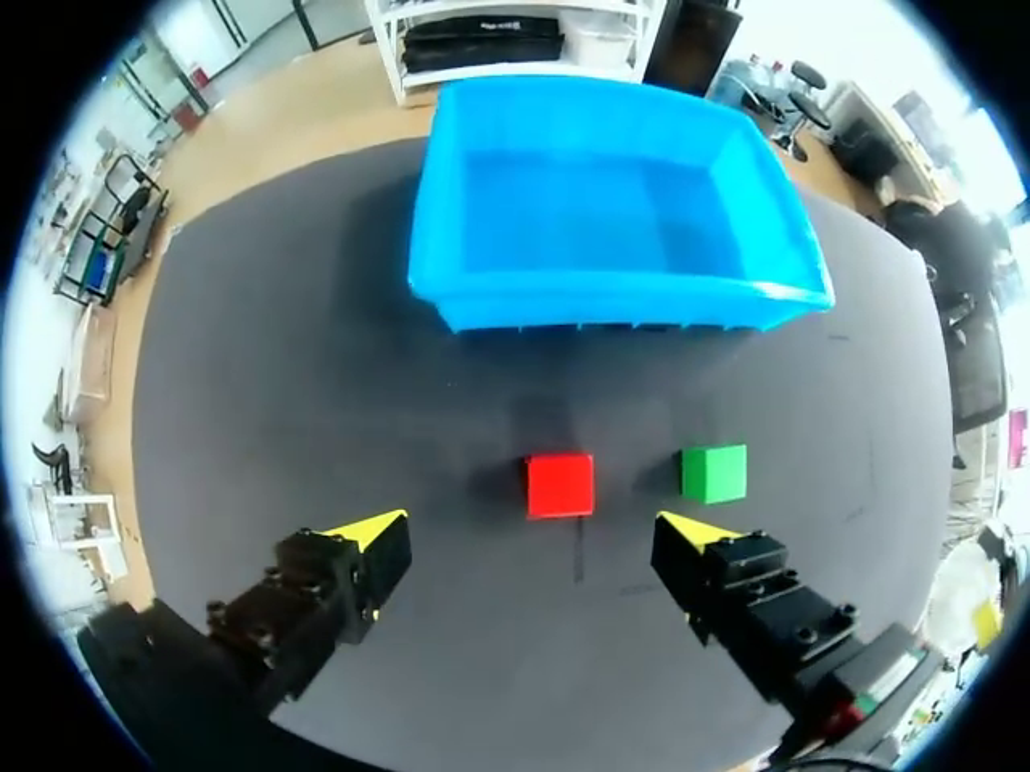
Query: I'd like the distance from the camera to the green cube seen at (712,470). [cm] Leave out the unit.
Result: 15.7
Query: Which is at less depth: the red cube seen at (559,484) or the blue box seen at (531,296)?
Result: blue box
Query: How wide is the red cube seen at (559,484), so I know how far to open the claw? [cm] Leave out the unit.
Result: 3.3
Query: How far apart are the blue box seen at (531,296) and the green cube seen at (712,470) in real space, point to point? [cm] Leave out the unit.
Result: 12.6
